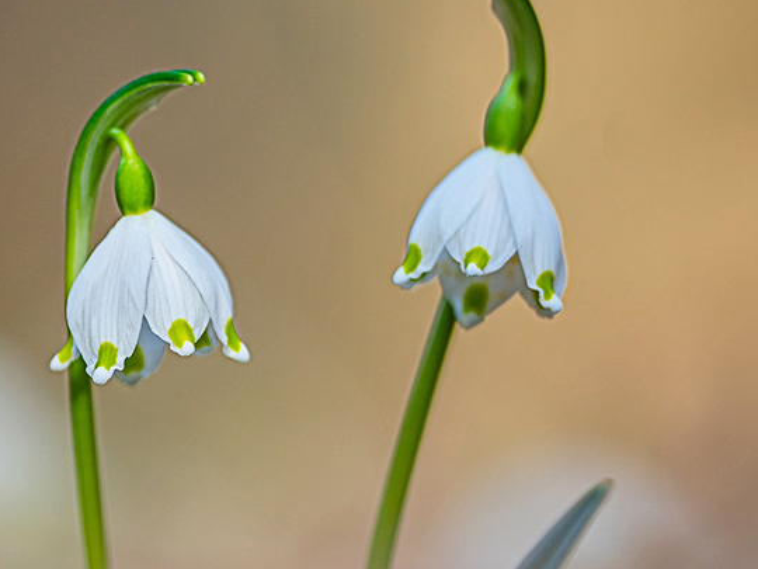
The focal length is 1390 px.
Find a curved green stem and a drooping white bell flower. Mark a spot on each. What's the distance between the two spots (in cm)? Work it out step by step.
Curved green stem: pixel (80, 384), depth ≈ 18.6 cm
Drooping white bell flower: pixel (145, 291), depth ≈ 17.6 cm
Difference in the image plane ≈ 1.6 cm
Depth difference = 18.6 - 17.6 = 1.0 cm
Distance = √(difference in the image plane² + depth difference²) = √(1.6² + 1.0²) = 1.9 cm
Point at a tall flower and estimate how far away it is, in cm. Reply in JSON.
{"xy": [476, 281], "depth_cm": 18.2}
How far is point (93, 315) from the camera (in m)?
0.176
